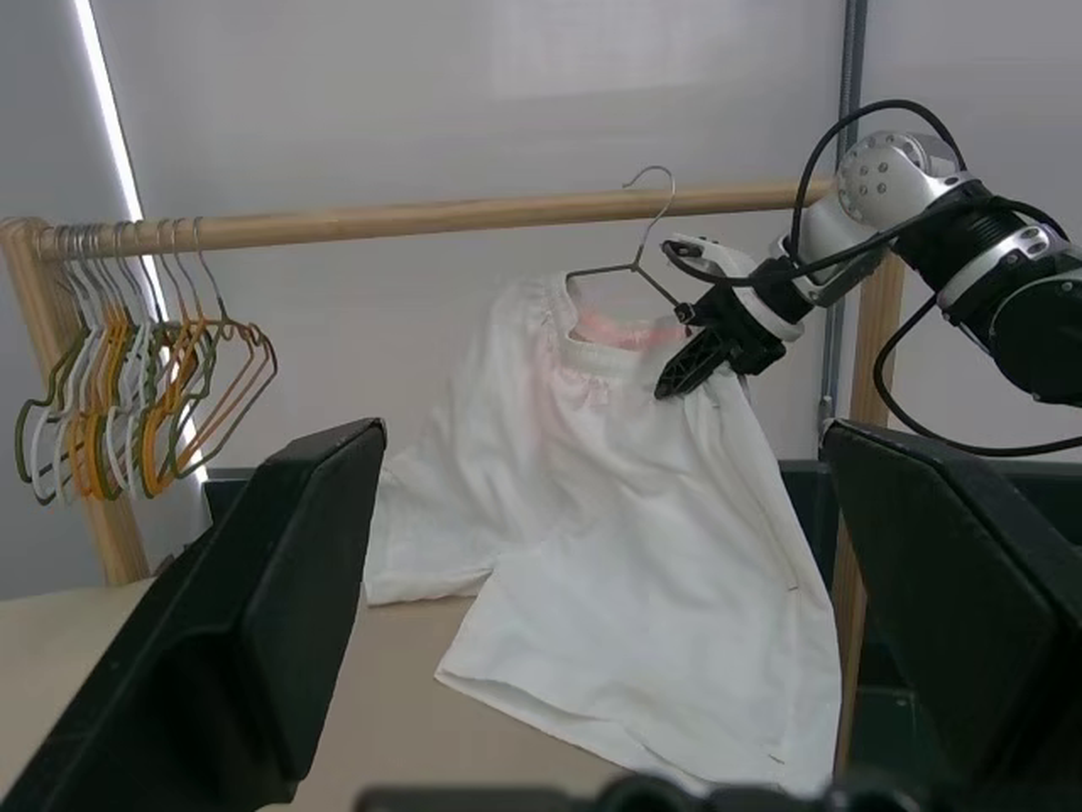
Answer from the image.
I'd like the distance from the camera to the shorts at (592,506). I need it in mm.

580 mm

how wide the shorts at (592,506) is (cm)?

38 cm

